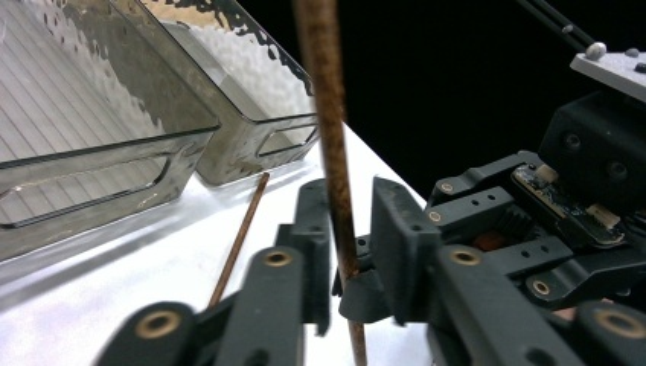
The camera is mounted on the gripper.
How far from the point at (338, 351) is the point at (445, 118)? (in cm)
Best guess: 64.2 cm.

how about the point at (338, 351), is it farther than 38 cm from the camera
Nope

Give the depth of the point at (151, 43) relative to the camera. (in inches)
10.1 in or so.

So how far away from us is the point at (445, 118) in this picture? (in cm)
It's 76.0 cm away.

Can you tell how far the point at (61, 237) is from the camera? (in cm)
18.3 cm, roughly.

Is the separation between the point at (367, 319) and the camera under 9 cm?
Nope

